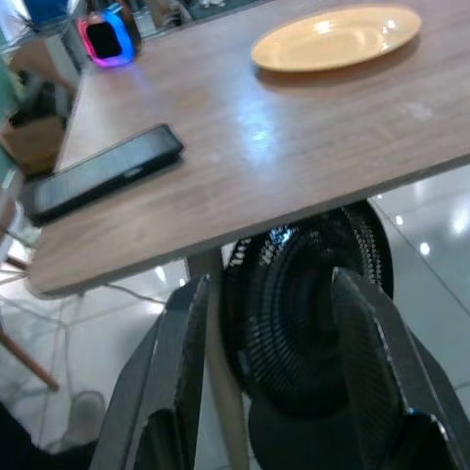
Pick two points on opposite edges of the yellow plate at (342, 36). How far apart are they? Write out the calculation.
Actual size ~ 20.4 cm
Opposite edges: (252, 59), (419, 18)
Size in pixels = sqrt((419 - 252)**2 + (59 - 18)**2) = 172 px
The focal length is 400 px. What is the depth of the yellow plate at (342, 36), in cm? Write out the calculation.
Depth = focal length * actual size / size in pixels = 400 * 20.4 / 172 = 47.4 cm
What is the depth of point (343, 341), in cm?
9.6
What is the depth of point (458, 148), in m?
0.29
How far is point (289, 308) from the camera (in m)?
0.51
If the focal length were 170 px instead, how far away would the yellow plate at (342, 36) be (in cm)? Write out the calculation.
Depth = focal length * actual size / size in pixels = 170 * 20.4 / 172 = 20.2 cm
